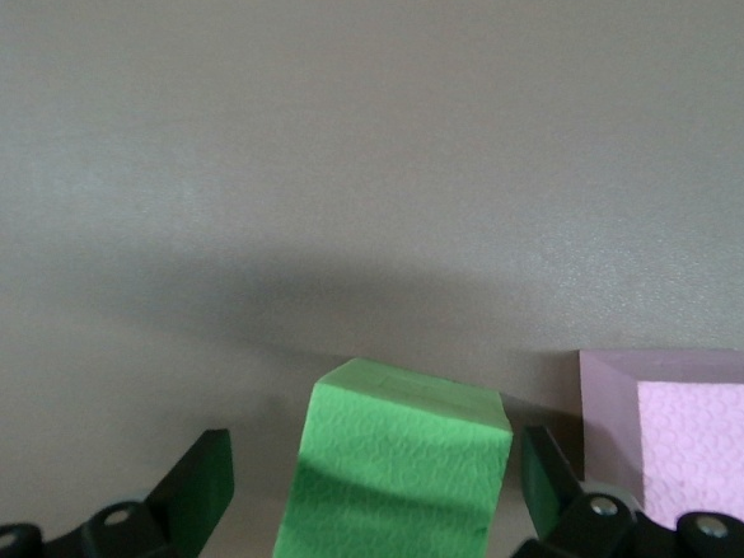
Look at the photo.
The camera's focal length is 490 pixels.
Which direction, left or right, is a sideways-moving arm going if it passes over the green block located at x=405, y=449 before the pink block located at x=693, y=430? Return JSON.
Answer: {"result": "right"}
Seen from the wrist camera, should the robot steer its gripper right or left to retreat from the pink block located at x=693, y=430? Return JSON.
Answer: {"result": "left"}
